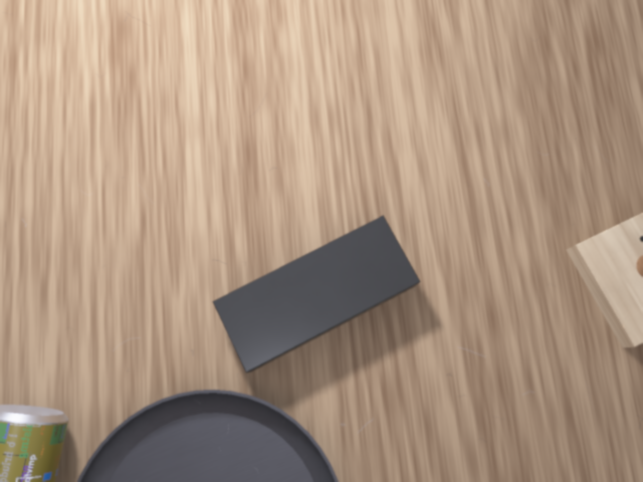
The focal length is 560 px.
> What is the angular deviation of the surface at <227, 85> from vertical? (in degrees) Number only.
90
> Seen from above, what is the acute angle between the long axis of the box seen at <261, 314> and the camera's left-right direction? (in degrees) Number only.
27
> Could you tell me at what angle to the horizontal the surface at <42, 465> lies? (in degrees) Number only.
64
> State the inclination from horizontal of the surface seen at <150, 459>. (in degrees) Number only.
0
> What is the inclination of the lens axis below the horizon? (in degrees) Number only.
78
